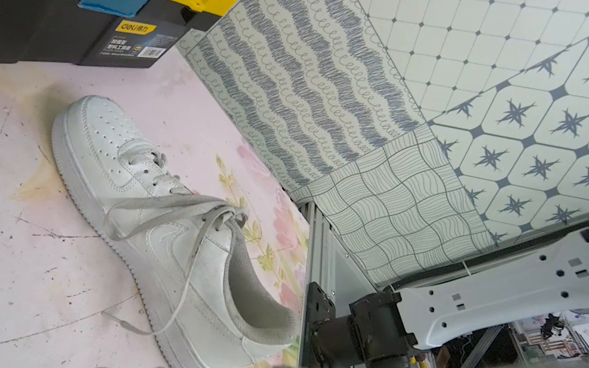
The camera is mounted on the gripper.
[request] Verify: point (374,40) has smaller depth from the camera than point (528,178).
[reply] yes
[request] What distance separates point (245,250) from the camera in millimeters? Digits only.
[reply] 322
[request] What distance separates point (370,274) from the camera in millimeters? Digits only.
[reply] 901
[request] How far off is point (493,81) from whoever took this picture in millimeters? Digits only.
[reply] 642
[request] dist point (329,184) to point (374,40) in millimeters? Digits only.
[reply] 280
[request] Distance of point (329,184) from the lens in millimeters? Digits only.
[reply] 776
